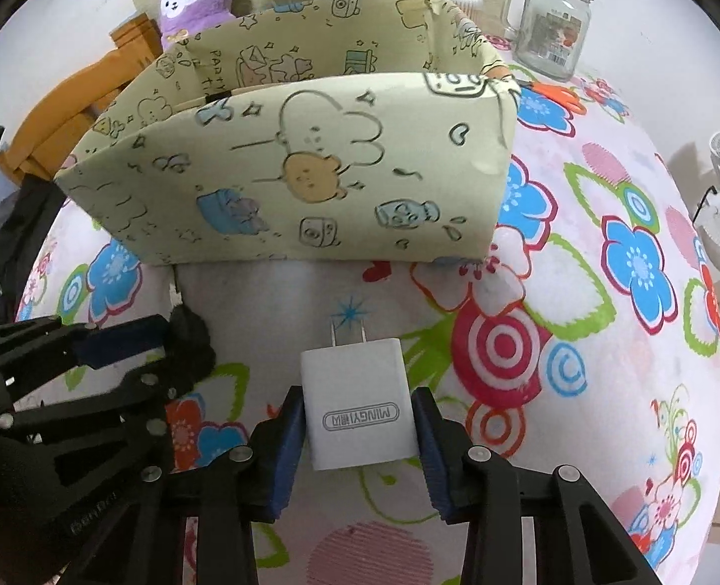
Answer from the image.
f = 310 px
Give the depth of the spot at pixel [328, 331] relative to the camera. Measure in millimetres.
141 millimetres
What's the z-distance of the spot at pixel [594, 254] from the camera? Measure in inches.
5.7 inches
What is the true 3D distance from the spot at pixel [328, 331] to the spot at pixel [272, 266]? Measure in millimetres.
48 millimetres
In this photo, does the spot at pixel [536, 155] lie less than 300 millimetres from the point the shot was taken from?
yes
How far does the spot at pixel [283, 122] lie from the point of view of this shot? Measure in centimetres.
7.4 centimetres
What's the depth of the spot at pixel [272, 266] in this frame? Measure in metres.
0.158 metres
